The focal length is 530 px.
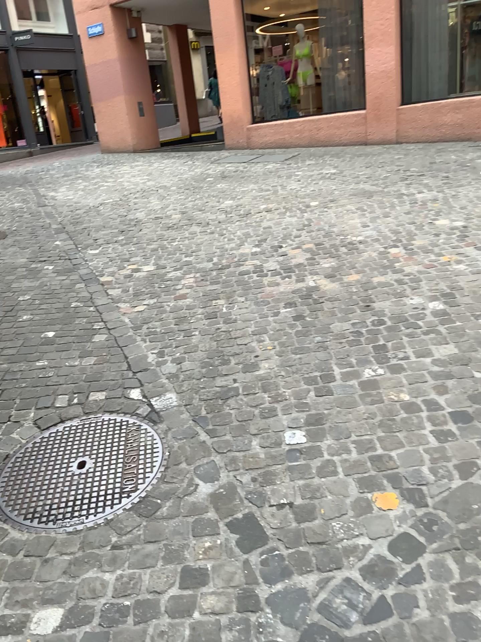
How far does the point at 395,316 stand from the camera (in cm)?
312

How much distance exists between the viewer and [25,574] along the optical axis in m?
1.77

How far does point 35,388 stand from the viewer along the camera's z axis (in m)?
2.84

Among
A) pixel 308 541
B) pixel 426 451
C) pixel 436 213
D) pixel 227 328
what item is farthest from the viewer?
pixel 436 213

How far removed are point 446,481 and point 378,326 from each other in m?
1.24

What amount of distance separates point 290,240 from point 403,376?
90.2 inches

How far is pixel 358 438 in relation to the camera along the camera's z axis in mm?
2197

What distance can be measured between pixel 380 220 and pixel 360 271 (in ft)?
3.97

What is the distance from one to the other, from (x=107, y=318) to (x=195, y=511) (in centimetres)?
191

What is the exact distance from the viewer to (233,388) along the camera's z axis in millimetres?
2643

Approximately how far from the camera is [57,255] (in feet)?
16.1

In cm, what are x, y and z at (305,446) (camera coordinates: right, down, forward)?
(27, 55, 220)

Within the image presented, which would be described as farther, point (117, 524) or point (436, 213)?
point (436, 213)

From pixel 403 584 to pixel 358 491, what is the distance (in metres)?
0.39

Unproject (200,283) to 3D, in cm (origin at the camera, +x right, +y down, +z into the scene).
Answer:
(-29, -23, 399)

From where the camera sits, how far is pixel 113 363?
3.02 metres

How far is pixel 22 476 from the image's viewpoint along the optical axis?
221 cm

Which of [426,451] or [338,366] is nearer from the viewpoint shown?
[426,451]

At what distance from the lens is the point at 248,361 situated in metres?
2.86

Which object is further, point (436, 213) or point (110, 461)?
point (436, 213)

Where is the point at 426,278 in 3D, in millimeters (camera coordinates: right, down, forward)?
(1249, -238, 3559)

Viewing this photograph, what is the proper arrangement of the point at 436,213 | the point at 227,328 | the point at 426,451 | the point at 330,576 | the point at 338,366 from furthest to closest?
the point at 436,213 → the point at 227,328 → the point at 338,366 → the point at 426,451 → the point at 330,576

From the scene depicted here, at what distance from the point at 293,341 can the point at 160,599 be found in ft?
5.39
